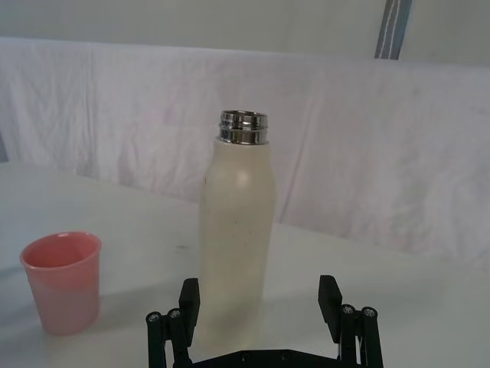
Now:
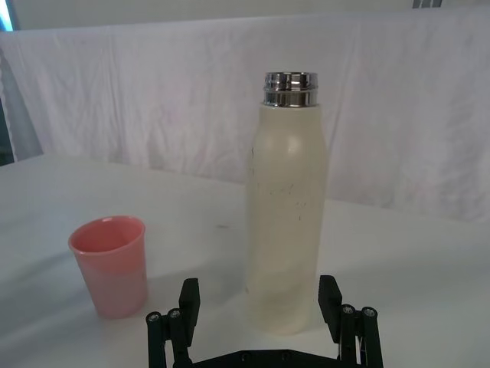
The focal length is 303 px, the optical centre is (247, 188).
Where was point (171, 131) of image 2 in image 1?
[143, 149]
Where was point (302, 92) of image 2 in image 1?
[252, 131]
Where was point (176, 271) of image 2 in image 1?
[131, 289]
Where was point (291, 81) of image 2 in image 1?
[243, 122]
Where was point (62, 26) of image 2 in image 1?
[42, 35]
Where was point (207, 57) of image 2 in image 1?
[183, 81]
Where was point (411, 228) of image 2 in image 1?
[362, 258]
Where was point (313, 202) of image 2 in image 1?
[259, 231]
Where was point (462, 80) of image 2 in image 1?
[411, 126]
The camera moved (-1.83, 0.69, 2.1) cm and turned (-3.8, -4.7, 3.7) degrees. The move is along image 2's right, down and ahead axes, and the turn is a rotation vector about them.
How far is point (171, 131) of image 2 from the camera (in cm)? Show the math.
In image 1: (143, 149)
Lens distortion: small
Corrected for the turn = (143, 149) rotated by (3.8, 4.7, -3.7) degrees = (166, 136)
Disparity in x = 166 - 171 = -5 px, too small to triangulate
Depth by eye ≈ 71.3 cm
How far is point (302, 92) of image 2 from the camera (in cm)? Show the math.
In image 1: (252, 131)
Lens distortion: small
Corrected for the turn = (252, 131) rotated by (3.8, 4.7, -3.7) degrees = (273, 109)
Disparity in x = 273 - 302 = -29 px
Pixels from centre = 273 - 247 = 26 px
Depth = (focal length · move right - pixels from centre · move ahead) / disparity = (303 · (-1.83) - 26 · 2.1) / (-29) = (-554.49 - 54.6) / (-29) = -609.09 / (-29) = 21.0 cm
